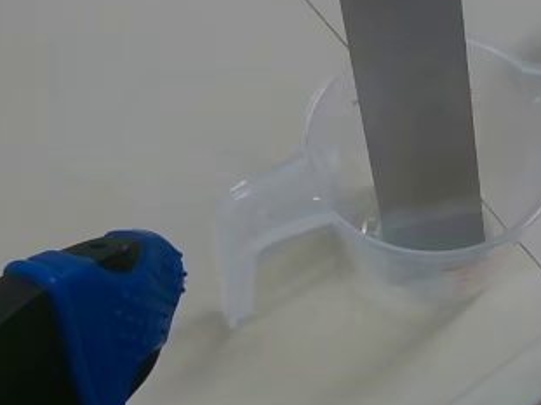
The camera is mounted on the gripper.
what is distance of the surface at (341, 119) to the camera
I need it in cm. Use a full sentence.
Along the camera's viewing axis, the surface at (341, 119) is 35.6 cm out.
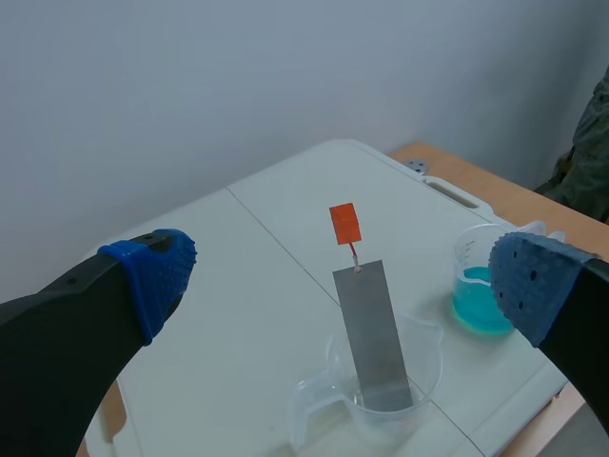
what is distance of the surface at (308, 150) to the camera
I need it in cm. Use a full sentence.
Along the camera's viewing axis, the surface at (308, 150) is 74.5 cm out.
